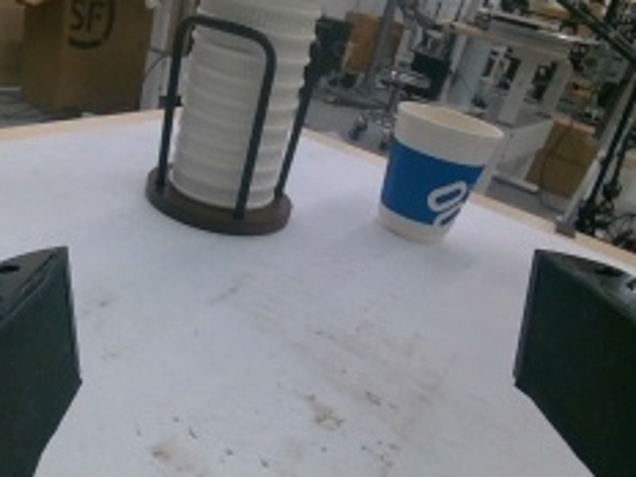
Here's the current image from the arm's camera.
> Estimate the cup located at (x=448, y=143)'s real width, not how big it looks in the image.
6.2 cm.
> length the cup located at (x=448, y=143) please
10.9 cm.
